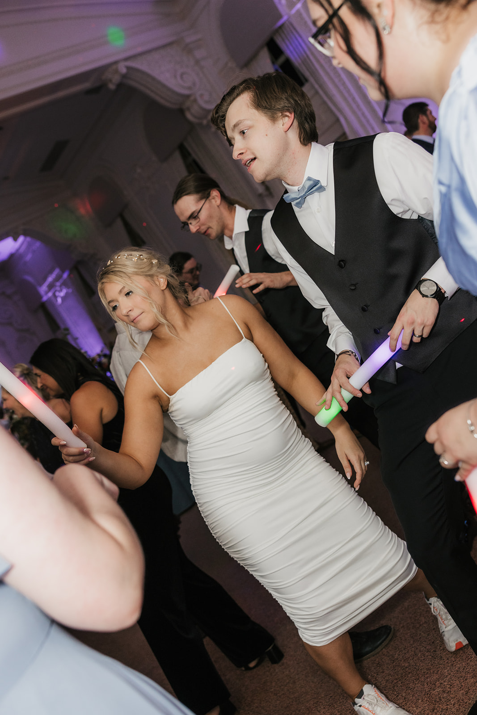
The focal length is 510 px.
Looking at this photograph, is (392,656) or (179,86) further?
(179,86)

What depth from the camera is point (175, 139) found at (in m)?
6.58

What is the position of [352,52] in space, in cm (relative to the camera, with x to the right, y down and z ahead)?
(19, -51, 85)

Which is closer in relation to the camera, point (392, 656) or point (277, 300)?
point (392, 656)

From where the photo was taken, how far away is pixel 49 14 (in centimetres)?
445

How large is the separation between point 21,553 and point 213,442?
4.17 feet

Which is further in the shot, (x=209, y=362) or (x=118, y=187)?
(x=118, y=187)

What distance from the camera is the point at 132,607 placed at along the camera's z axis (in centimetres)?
70

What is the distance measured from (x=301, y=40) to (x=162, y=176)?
10.2 feet

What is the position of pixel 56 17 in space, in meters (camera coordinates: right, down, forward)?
(-1.61, -3.00, 4.49)

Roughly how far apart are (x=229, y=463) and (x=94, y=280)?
882cm

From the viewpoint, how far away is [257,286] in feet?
9.33

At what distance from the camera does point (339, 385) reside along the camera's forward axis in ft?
5.22

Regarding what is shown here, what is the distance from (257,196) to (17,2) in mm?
2759

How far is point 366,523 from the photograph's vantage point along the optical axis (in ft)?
6.14

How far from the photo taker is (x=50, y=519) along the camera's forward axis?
0.65 m

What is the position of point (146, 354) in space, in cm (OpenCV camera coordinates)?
(-36, -1, 197)

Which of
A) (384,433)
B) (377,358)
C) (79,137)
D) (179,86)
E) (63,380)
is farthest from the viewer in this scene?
(79,137)

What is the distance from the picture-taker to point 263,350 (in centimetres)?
208

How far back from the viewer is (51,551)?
2.12 ft

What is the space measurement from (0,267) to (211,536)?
9.71 m

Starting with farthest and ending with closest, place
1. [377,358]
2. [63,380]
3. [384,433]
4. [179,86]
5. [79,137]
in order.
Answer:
[79,137] > [179,86] > [63,380] > [384,433] > [377,358]

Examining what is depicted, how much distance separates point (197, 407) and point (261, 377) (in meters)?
0.29
